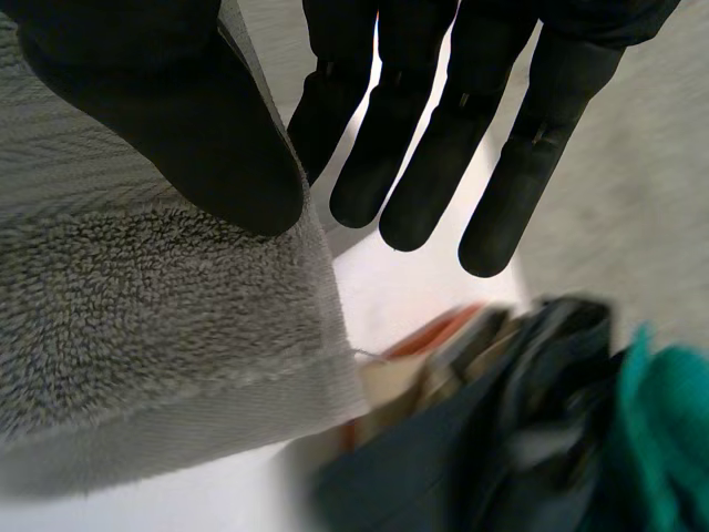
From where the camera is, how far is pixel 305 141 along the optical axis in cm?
13.3

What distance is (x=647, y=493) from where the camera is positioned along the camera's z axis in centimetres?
18.6

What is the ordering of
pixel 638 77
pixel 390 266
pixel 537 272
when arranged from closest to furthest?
pixel 390 266 → pixel 638 77 → pixel 537 272

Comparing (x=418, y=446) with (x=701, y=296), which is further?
(x=701, y=296)

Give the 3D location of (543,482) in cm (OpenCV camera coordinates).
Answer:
(8.0, 9.1, 17.9)

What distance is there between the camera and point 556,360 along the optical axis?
0.258 m

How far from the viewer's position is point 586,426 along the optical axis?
0.712 ft

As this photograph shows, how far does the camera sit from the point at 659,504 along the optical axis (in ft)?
0.594

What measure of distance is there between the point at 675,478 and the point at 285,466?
0.604ft

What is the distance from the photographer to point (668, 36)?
485mm

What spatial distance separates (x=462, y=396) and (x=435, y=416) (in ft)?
0.061

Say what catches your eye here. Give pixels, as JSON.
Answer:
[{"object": "towel", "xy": [145, 321]}]

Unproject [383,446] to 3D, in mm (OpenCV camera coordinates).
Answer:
(15, 81, 193)

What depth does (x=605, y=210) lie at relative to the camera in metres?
0.559

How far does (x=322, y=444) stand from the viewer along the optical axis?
26.0cm

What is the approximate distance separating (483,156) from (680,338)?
13.38 inches

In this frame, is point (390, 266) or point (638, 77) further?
point (638, 77)

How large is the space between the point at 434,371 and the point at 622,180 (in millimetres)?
451
